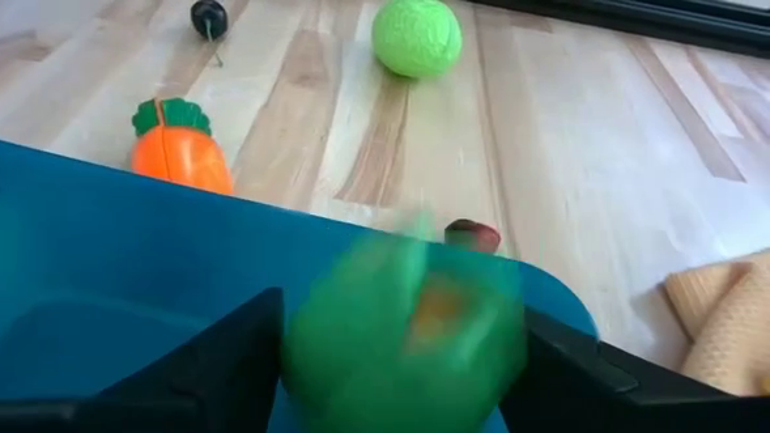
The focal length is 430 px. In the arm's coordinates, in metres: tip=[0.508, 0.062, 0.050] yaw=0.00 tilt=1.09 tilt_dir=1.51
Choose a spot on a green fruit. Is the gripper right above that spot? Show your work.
Green fruit: at (400, 343)
Where the gripper would land: (360, 392)
Offset right in the image: about -0.005 m (measured in the arm's xy plane; from this camera angle, the point appears right of the landing spot)
Offset up in the image: about -0.024 m (measured in the arm's xy plane; from this camera angle, the point appears above the landing spot)
Image right, in the arm's axes = (cos(yaw), sin(yaw)) = (cos(0.00), sin(0.00)) = (1.000, 0.000)
Image up, in the arm's axes = (-sin(yaw), cos(yaw)) = (0.000, 1.000)
Move = offset right * image right + offset up * image up = -0.005 * (1.000, 0.000) + (-0.024) * (0.000, 1.000) = (-0.005, -0.024) m
New position = tip + move = (0.508, 0.062) + (-0.005, -0.024) = (0.503, 0.038) m
Distance to move = sqrt((-0.005)^2 + (-0.024)^2) = 0.025 m
Lined up (within 0.02 m)? 0.025 >= 0.02, so no
